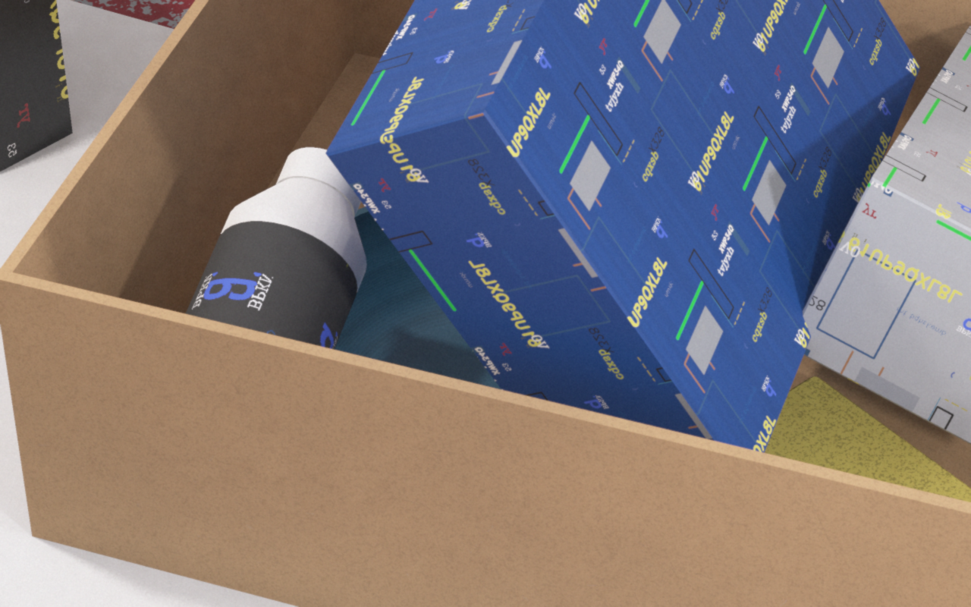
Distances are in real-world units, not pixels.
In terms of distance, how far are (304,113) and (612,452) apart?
0.333 meters

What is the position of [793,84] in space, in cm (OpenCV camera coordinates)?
(10.4, -7.4, 105.5)

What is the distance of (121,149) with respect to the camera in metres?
1.077

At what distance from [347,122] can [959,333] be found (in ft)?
0.710

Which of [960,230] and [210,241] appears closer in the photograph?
[960,230]

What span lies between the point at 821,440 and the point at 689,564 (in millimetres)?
119

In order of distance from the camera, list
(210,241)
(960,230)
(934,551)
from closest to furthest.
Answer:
(934,551) → (960,230) → (210,241)

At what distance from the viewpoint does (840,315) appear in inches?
40.53

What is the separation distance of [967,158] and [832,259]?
6.8 cm

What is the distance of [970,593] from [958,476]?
0.525 ft

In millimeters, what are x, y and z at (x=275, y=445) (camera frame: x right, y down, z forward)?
(-68, 46, 1014)

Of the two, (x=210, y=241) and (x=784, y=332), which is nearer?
(x=784, y=332)

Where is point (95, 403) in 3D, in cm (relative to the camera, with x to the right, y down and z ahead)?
(-12.9, 3.3, 103.2)

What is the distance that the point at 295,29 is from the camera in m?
1.218

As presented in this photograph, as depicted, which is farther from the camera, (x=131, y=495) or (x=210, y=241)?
(x=210, y=241)

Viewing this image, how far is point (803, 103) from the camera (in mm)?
1059

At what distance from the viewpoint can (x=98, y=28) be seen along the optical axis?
1.313 m

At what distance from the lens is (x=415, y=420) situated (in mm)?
984

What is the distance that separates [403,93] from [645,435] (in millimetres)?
129

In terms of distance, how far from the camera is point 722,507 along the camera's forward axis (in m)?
0.961

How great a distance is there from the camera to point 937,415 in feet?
3.383

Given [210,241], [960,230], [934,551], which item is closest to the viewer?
[934,551]

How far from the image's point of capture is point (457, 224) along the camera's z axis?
0.953m
